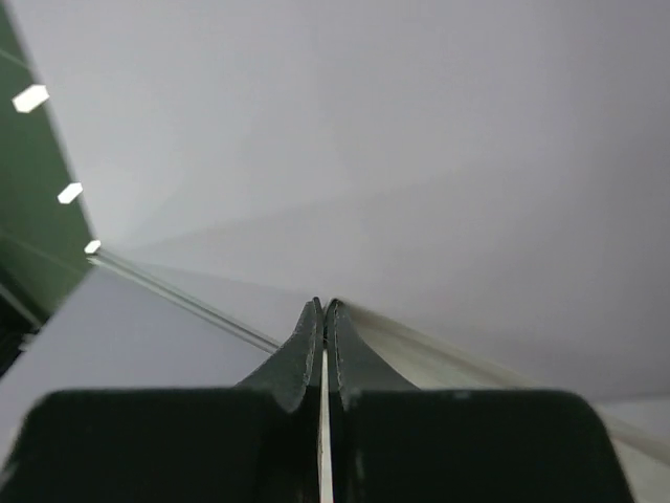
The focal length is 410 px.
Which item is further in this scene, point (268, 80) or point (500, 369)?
point (500, 369)

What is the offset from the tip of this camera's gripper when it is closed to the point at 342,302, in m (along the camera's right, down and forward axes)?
(0.019, 0.064, 0.552)

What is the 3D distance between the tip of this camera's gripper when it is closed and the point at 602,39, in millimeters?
250

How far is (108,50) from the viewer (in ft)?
1.406

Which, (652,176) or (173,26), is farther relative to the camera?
(173,26)

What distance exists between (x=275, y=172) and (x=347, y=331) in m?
0.398

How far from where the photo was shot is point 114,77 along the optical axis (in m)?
0.457

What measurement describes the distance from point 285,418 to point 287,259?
0.612 m

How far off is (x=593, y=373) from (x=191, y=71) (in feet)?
2.128

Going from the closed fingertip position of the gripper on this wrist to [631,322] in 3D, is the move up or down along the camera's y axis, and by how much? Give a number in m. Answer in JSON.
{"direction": "down", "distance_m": 0.058}

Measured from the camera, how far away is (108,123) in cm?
53.4

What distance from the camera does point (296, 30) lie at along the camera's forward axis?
327 mm

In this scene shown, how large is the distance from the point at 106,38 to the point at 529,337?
62.8 centimetres

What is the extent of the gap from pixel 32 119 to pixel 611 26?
8.612ft

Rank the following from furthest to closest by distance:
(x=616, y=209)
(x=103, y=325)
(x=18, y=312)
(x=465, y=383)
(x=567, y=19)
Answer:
1. (x=18, y=312)
2. (x=103, y=325)
3. (x=465, y=383)
4. (x=616, y=209)
5. (x=567, y=19)

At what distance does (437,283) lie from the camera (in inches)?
21.49

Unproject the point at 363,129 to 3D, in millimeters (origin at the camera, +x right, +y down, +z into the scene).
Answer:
(29, -115, 381)

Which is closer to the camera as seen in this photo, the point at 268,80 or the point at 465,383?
the point at 268,80

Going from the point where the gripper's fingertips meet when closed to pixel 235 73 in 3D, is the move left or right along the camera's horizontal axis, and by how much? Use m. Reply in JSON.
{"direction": "left", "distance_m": 0.091}

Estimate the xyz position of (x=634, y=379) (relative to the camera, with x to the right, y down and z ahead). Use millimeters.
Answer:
(411, 173, 551)

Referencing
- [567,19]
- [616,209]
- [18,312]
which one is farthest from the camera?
[18,312]

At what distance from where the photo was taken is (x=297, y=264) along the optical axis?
651 millimetres

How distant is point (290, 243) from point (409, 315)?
0.222 m

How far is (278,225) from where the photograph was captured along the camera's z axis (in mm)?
580

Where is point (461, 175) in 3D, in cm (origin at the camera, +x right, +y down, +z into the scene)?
(12.0, -7.2, 38.2)

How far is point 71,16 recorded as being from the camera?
1.345 feet

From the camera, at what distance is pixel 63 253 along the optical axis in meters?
2.832
